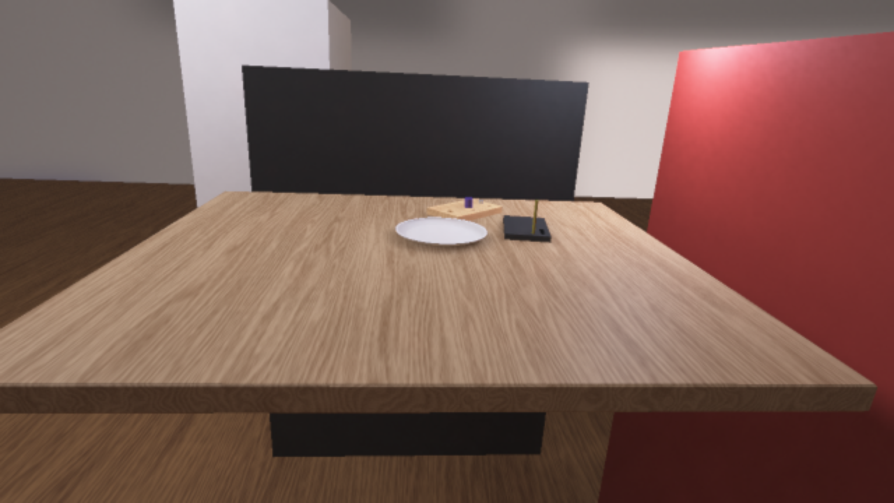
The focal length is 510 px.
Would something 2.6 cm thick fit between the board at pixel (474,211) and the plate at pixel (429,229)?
no
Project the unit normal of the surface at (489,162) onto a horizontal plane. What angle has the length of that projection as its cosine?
roughly 0 deg
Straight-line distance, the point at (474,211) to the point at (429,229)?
roughly 13.1 cm
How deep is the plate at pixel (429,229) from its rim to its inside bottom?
roughly 0.9 cm
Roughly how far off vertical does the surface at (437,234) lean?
roughly 88 deg
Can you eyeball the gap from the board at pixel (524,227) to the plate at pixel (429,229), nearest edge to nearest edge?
roughly 3.0 cm
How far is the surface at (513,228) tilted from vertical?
roughly 89 deg
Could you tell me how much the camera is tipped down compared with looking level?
roughly 19 deg
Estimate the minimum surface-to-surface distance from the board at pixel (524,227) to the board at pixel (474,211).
roughly 3.8 cm
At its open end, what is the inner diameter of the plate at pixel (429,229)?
roughly 14.7 cm
